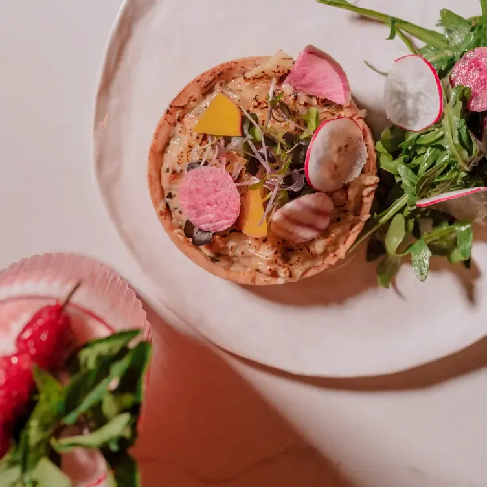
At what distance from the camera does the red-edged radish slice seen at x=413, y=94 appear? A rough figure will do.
It's roughly 363 mm from the lens.

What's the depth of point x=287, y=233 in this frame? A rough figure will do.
Close to 358 mm.

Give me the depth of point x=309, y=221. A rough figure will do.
Its depth is about 354 mm.

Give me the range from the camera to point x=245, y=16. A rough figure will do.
Around 396 mm.

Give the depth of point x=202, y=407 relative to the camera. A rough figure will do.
Roughly 391 mm.

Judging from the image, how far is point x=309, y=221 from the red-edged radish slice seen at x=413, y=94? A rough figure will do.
About 75 mm apart.

